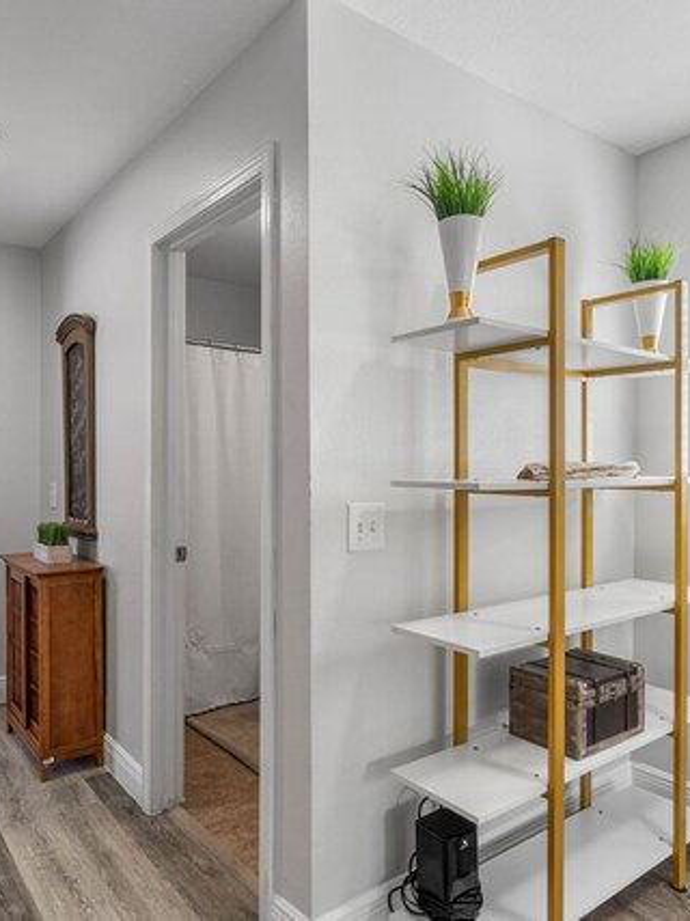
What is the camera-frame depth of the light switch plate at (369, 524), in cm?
184.7
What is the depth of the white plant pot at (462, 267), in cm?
177.3
